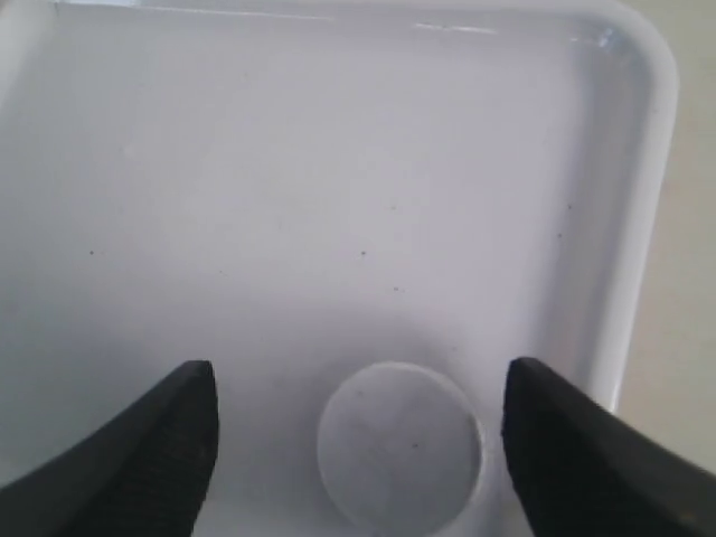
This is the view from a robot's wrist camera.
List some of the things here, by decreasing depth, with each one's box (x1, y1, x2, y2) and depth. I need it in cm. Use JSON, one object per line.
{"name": "white plastic tray", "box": [0, 0, 678, 537], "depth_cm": 17.7}
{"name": "white round cap", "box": [318, 362, 481, 537], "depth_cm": 14.5}

